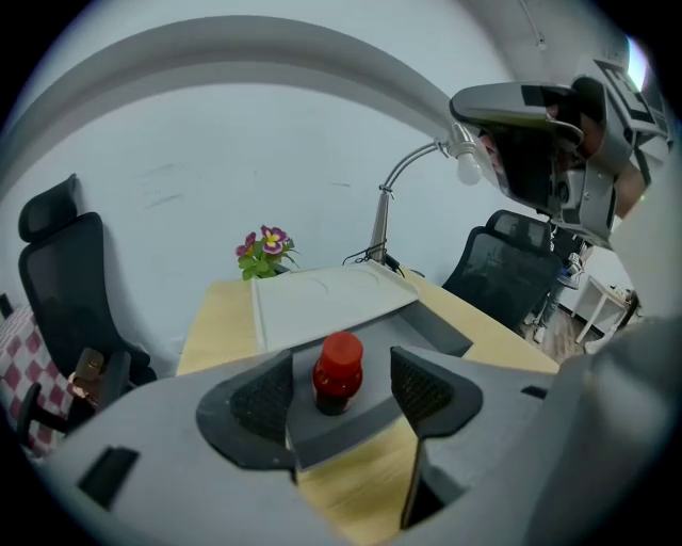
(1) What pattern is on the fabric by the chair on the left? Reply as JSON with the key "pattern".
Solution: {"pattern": "checkered"}
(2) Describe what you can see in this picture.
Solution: Your gripper is around a small bottle over a grey box on a wooden table, with a flowering plant, a lamp and black office chairs in front of a white wall.
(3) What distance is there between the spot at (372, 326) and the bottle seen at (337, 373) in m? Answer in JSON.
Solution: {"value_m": 0.184}
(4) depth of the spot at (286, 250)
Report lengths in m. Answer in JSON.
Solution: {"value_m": 0.312}
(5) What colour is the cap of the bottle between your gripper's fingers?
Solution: Red
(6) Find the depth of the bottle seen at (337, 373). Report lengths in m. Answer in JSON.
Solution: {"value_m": 0.105}
